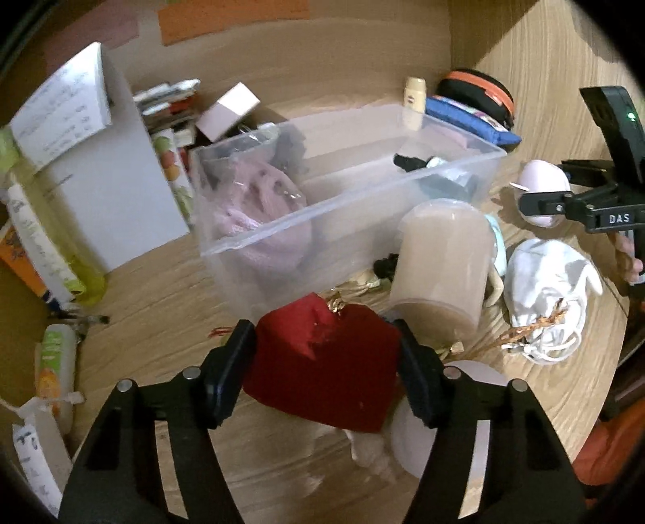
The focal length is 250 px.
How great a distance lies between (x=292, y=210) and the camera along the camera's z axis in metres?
0.202

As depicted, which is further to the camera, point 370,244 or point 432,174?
point 370,244

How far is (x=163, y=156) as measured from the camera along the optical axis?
0.620 ft

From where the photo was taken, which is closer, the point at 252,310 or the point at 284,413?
the point at 284,413

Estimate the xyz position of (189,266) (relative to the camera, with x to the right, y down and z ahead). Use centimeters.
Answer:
(-12.1, 0.5, 20.2)

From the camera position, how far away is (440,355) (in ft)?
0.430

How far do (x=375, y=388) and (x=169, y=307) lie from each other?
16.6 cm

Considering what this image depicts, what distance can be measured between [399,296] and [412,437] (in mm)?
70

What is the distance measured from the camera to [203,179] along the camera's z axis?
166 mm

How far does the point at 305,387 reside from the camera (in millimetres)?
102

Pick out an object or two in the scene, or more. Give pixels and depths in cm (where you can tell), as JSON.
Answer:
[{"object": "clear plastic bin", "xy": [343, 197]}, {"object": "beige jar", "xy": [439, 261], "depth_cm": 11.3}, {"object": "white drawstring bag", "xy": [544, 282]}, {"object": "white box", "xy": [100, 161]}, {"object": "red cloth pouch", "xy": [330, 375], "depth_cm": 10.2}]

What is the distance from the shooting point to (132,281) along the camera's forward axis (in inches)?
7.65

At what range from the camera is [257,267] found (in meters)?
0.119

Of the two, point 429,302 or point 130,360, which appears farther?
point 130,360

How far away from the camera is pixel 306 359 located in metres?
0.104

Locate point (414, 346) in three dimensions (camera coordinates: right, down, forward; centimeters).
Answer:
(3.7, 3.4, 9.0)

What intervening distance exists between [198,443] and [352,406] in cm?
7.3

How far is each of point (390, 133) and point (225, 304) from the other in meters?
0.279
